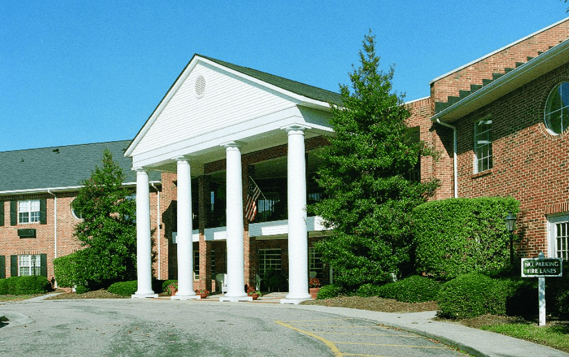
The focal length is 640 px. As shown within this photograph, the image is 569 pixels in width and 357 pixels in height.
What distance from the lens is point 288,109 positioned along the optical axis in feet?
78.5

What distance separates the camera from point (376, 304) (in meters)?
18.7

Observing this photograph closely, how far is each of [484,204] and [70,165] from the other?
31341mm

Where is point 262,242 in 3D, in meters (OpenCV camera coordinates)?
(-1.17, 3.49, 34.80)

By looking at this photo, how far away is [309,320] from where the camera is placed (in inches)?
632

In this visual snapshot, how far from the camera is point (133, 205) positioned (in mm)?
34556

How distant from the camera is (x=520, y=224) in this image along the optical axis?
1832cm

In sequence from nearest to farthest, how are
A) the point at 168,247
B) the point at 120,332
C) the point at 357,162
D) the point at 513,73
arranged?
the point at 120,332
the point at 513,73
the point at 357,162
the point at 168,247

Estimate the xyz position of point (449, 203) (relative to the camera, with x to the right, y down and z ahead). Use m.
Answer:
(4.76, 0.71, 18.32)

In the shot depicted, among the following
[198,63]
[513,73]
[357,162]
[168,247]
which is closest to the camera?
[513,73]

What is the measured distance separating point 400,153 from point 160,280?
17344mm

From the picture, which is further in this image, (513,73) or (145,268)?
(145,268)

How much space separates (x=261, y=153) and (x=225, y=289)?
6.56 meters

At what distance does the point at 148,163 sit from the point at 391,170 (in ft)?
47.3

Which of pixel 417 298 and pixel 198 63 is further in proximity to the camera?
pixel 198 63

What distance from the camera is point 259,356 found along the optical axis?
9911mm

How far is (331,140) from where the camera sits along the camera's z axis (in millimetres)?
22424

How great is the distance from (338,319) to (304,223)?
288 inches

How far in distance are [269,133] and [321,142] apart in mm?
2614

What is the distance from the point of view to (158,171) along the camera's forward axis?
1517 inches

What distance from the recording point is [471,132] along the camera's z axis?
21.6 meters

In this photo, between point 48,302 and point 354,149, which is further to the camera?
point 48,302

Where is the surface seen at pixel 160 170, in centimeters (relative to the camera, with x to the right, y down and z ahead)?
(-651, -44, 3343)
